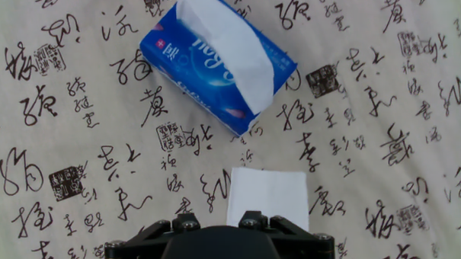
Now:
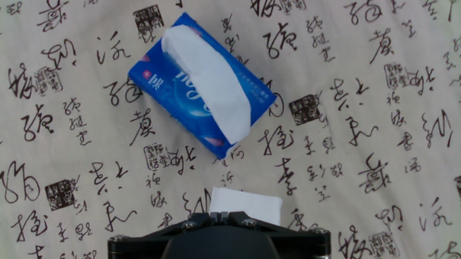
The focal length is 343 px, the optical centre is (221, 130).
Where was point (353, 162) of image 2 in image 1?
[375, 134]
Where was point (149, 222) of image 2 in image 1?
[166, 207]
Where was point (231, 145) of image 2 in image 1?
[254, 115]
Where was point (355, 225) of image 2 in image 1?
[382, 200]
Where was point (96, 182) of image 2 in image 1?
[106, 167]
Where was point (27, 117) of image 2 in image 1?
[26, 100]
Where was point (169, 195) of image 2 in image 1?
[186, 178]
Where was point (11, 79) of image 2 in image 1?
[8, 59]
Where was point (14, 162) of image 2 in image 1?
[14, 149]
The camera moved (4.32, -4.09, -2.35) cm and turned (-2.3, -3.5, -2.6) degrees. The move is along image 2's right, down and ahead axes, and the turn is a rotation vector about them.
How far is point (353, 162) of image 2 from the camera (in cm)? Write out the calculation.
Same point in image 1: (375, 134)
Lens distortion: small
With the camera's turn undone = (375, 134) rotated by (2.3, 3.5, 2.6) degrees = (401, 128)
Shift in x = 401 − 353 = 48 px
Pixels from centre = 401 − 221 = 180 px
Depth = (focal length × move right − pixels from centre × move ahead) ÷ shift = (343 × 4.32 − 180 × (-2.35)) ÷ 48 = (1481.76 − (-423)) ÷ 48 = 1904.76 ÷ 48 = 39.7 cm
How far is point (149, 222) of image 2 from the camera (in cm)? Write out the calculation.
Same point in image 1: (166, 207)
Lens distortion: small
With the camera's turn undone = (166, 207) rotated by (2.3, 3.5, 2.6) degrees = (185, 190)
Shift in x = 185 − 149 = 36 px
Pixels from centre = 185 − 221 = -36 px
Depth = (focal length × move right − pixels from centre × move ahead) ÷ shift = (343 × 4.32 − (-36) × (-2.35)) ÷ 36 = (1481.76 − 84.6) ÷ 36 = 1397.16 ÷ 36 = 38.8 cm
